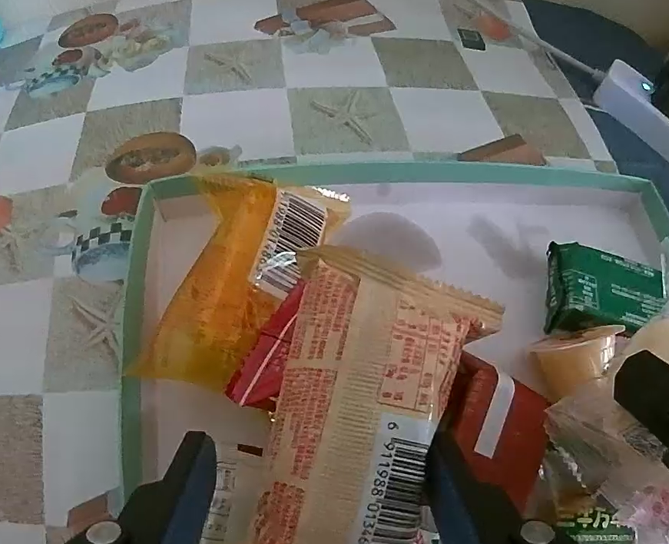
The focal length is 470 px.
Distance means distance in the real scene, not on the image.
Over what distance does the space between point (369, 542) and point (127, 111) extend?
27.9cm

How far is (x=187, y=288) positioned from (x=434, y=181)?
0.138 metres

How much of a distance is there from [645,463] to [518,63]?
0.318 m

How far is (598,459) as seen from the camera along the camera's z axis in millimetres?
124

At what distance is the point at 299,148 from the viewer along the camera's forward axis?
26.3cm

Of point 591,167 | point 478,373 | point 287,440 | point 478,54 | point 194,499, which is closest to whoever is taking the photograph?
point 194,499

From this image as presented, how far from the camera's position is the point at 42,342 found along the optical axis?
19.7cm

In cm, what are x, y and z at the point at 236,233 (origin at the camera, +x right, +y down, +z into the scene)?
(-3.7, -1.5, 17.6)

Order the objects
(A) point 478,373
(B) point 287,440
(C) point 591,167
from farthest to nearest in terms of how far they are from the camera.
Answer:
1. (C) point 591,167
2. (A) point 478,373
3. (B) point 287,440

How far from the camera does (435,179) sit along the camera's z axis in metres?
0.238

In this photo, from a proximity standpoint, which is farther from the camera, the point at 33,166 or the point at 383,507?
the point at 33,166

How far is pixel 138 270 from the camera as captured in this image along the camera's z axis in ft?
0.635

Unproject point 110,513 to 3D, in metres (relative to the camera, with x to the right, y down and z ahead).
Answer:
(-0.094, 0.100, 0.164)

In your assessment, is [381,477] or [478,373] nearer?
[381,477]

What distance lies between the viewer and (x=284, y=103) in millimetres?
280

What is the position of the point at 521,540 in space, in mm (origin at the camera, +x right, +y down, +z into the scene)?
(33, 45, 67)

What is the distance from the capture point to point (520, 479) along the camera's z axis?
0.523ft

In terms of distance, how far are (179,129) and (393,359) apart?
21.5 centimetres

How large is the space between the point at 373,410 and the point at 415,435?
0.012m

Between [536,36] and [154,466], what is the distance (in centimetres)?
40.4

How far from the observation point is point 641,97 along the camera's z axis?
0.295 metres

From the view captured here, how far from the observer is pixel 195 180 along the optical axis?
209 millimetres

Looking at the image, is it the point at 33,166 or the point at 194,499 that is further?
the point at 33,166
